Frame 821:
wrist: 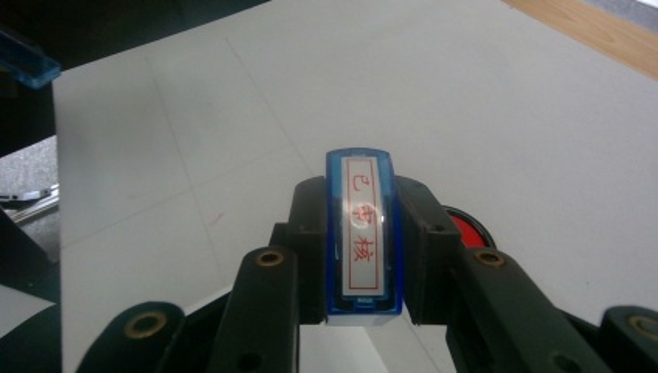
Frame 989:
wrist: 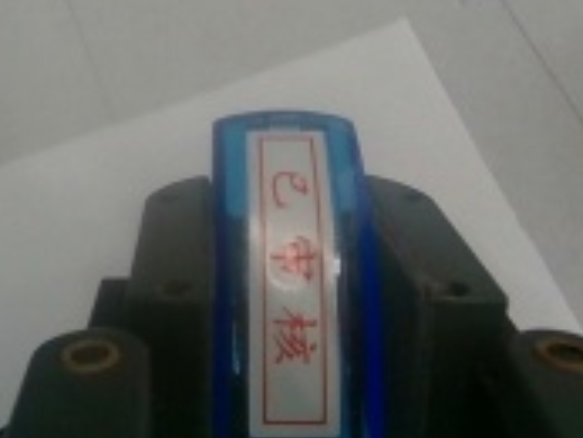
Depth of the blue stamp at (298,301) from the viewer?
Roughly 74 mm.
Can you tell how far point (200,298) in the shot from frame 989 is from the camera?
Around 71 mm.
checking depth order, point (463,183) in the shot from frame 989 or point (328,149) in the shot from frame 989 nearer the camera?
The closer one is point (328,149) in the shot from frame 989.
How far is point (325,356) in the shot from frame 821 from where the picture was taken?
Around 196 mm.
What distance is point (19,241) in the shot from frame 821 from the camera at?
It's about 404 mm away.
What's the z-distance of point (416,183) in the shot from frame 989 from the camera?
Approximately 153 mm.
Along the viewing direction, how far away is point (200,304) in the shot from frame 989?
Close to 71 mm.
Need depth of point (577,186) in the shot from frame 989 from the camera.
155 mm or so.
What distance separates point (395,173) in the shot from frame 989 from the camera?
Close to 154 mm.
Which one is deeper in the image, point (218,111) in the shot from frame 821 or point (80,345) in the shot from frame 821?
Point (218,111) in the shot from frame 821 is more distant.
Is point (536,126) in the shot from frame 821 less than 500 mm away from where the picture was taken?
Yes
